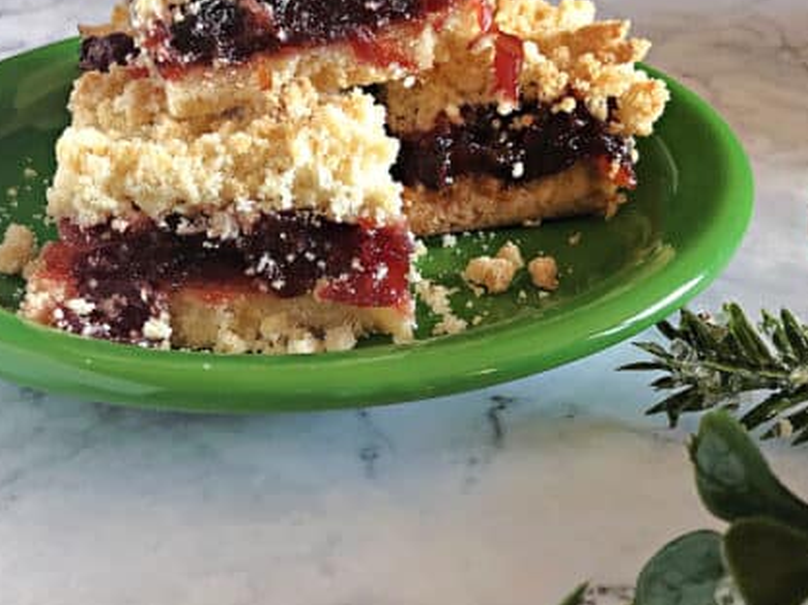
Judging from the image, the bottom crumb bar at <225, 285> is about 7.3 cm long.
